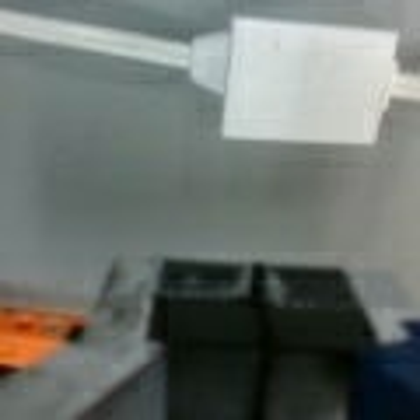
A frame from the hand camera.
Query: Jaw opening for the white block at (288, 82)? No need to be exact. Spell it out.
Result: twenty-nine millimetres
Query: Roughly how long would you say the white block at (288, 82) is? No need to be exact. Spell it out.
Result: forty-five millimetres
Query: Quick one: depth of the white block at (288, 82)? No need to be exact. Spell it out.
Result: one hundred thirty-nine millimetres
